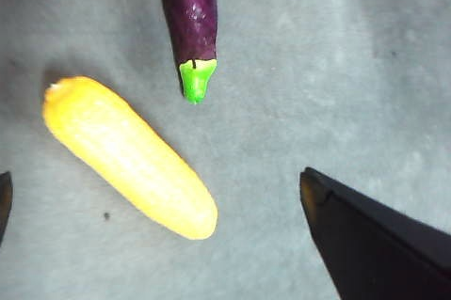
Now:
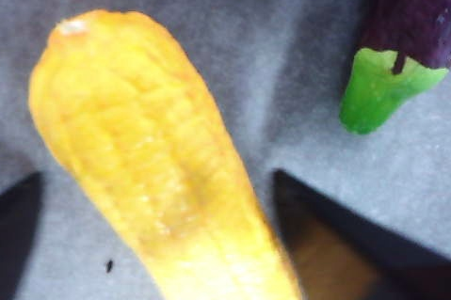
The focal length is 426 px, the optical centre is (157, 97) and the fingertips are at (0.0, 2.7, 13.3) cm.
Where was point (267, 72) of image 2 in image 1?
[146, 90]
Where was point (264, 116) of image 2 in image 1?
[154, 111]
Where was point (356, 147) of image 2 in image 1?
[203, 113]
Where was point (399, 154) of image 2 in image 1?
[226, 110]
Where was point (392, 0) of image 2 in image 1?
[181, 41]
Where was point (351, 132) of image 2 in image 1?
[197, 106]
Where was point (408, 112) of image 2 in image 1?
[219, 88]
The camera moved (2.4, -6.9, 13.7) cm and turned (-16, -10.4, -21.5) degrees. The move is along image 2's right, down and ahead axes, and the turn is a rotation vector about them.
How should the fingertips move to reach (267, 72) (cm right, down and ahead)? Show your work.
Same point in image 1: (146, 90)
Lens distortion: small
With the camera's turn undone = (146, 90) rotated by (16, 10.4, 21.5) degrees = (251, -20)
Parallax in y = -20 - 72 = -92 px
Pixels from centre = -20 - 97 = -117 px
Depth = (focal length · move down - pixels from centre · move ahead) / parallax = (426 · (-6.9) - (-117) · 13.7) / (-92) = (-2939.4 - (-1602.9)) / (-92) = -1336.5 / (-92) = 14.5 cm
Right of the camera = (x - centre x) · depth / focal length = (267 - 157) · 14.5 / 426 = 3.7 cm
Down from the camera = (y - centre y) · depth / focal length = (72 - 97) · 14.5 / 426 = -0.9 cm
From the fingertips = (right, down, depth) - fingertips = (3.7, -0.9, 14.5) - (0.0, 2.7, 13.3) = (3.7, -3.6, 1.2) cm
Is that point where the fingertips would close? no
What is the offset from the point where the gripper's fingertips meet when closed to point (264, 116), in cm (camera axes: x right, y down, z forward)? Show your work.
Same point in image 1: (154, 111)
Lens distortion: small
With the camera's turn undone = (154, 111) rotated by (16, 10.4, 21.5) degrees = (250, 4)
Parallax in y = 4 - 116 = -112 px
Pixels from centre = 4 - 97 = -93 px
Depth = (focal length · move down - pixels from centre · move ahead) / parallax = (426 · (-6.9) - (-93) · 13.7) / (-112) = (-2939.4 - (-1274.1)) / (-112) = -1665.3 / (-112) = 14.9 cm
Right of the camera = (x - centre x) · depth / focal length = (264 - 157) · 14.9 / 426 = 3.7 cm
Down from the camera = (y - centre y) · depth / focal length = (116 - 97) · 14.9 / 426 = 0.7 cm
From the fingertips = (right, down, depth) - fingertips = (3.7, 0.7, 14.9) - (0.0, 2.7, 13.3) = (3.7, -2.0, 1.6) cm
Is that point where the fingertips would close? no
